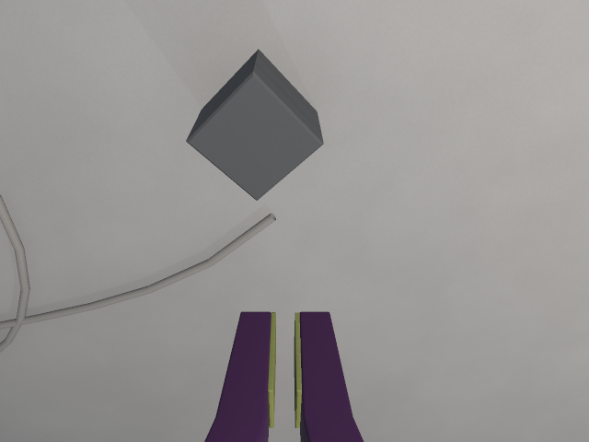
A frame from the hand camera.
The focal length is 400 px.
The depth at the block at [257, 127] is 102 millimetres.
Measured from the camera, the spot at pixel [116, 181] is 139 millimetres away.
The z-distance from the camera to the spot at pixel [106, 415] is 225 millimetres.
From the viewpoint of this photo, the spot at pixel [247, 9] is 109 millimetres away.
Of the spot at pixel [381, 148] and the spot at pixel [259, 184], the more remote from the camera is the spot at pixel [381, 148].
Seen from the camera, of the spot at pixel [113, 142] and the spot at pixel [539, 226] the further one is the spot at pixel [539, 226].
distance from the spot at pixel [381, 148] to the block at [257, 127] is roughly 51 millimetres
